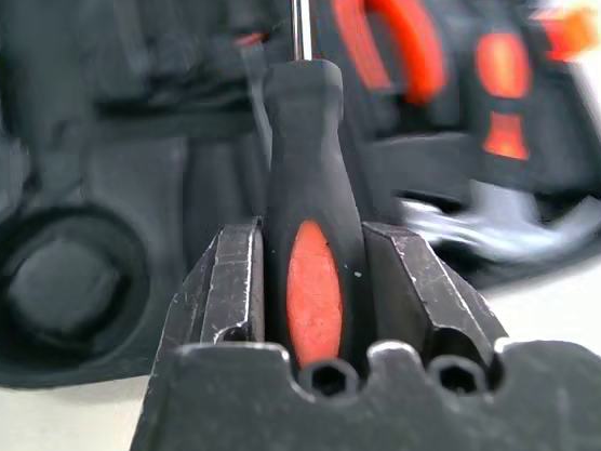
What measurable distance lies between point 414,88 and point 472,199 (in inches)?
2.38

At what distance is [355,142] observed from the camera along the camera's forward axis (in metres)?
0.189

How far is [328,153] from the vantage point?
93 mm

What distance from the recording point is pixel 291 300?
79 millimetres

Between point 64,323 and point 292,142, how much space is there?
0.101 m

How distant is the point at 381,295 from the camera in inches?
3.13

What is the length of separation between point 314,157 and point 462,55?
0.549 feet

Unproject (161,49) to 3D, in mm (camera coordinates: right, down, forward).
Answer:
(-60, -76, 180)

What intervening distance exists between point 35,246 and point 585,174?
9.57 inches

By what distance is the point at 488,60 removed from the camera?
22.1 centimetres

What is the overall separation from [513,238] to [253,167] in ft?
0.396

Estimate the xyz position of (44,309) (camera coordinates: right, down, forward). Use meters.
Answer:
(-0.084, 0.028, 0.137)

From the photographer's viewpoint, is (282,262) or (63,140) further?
(63,140)

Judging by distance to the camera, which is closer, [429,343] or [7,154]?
[429,343]

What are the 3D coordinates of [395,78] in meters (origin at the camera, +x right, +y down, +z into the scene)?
(0.046, -0.071, 0.209)

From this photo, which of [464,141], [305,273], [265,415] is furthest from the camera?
[464,141]

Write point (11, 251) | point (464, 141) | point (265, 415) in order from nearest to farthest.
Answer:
point (265, 415) → point (11, 251) → point (464, 141)

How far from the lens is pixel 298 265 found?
0.082 m

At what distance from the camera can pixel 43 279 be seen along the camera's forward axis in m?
0.140

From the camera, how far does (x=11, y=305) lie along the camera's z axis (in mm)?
134

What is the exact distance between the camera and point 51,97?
0.552 feet

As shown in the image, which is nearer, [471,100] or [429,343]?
[429,343]

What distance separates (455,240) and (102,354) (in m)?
0.145
